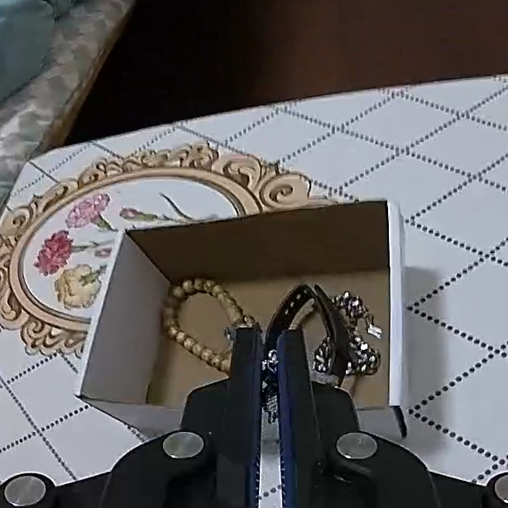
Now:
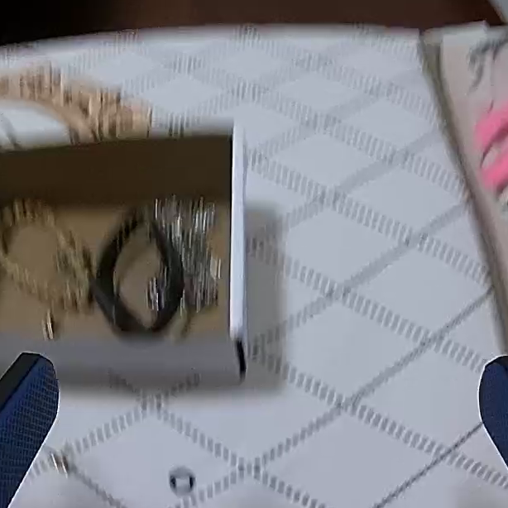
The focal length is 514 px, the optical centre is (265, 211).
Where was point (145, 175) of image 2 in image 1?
[307, 247]
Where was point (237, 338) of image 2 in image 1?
[395, 402]
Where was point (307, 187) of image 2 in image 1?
[461, 244]
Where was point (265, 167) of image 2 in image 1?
[419, 224]
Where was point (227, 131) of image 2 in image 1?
[382, 199]
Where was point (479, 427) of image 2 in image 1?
out of view
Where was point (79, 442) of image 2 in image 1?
hidden
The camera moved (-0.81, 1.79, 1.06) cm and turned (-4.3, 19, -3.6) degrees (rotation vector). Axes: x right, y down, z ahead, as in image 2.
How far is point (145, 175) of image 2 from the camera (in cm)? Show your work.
In image 1: (307, 247)
Lens distortion: small
With the camera's turn undone = (307, 247) rotated by (4.3, -19, 3.6) degrees = (133, 206)
Shift in y = 206 - 175 = 31 px
Pixels from centre = 206 - 211 = -5 px
Depth = (focal length * move down - pixels from centre * move ahead) / shift = (514 * 1.79 - (-5) * 1.06) / 31 = (920.06 - (-5.3)) / 31 = 925.36 / 31 = 29.9 cm
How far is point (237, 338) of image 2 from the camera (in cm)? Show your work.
In image 1: (395, 402)
Lens distortion: too large to triangulate
Depth ~ 21.2 cm
